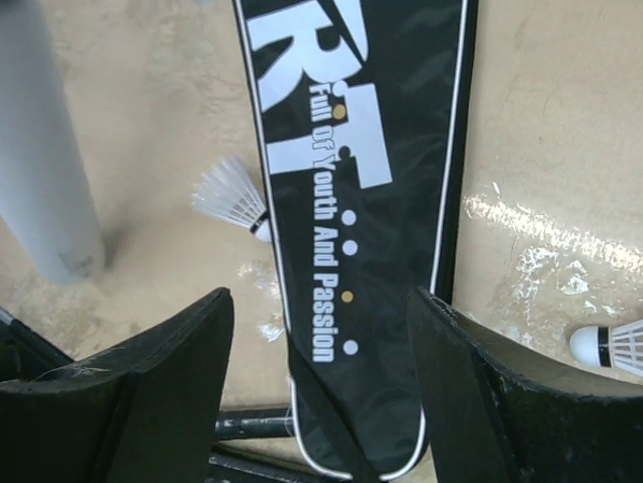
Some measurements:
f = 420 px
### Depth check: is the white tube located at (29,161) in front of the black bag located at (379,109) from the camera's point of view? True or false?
True

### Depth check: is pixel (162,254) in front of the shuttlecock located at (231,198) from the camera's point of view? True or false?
False

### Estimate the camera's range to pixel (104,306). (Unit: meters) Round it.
0.46m

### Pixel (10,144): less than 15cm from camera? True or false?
False

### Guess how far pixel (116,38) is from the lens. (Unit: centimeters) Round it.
47cm

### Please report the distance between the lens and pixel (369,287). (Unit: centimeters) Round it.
32cm

